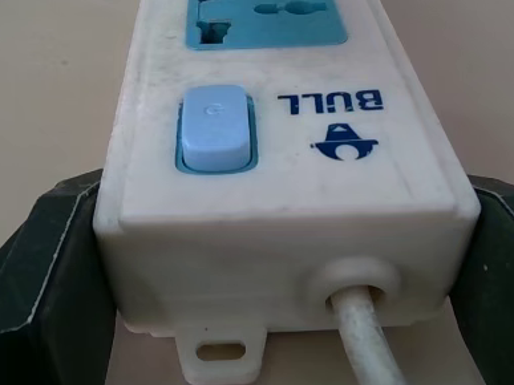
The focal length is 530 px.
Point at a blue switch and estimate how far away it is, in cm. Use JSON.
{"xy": [215, 129], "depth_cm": 7.9}
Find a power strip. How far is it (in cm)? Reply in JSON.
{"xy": [283, 169], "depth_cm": 7.7}
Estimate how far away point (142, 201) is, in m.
0.074
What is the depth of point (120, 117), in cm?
8.9
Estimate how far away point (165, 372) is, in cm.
10.0
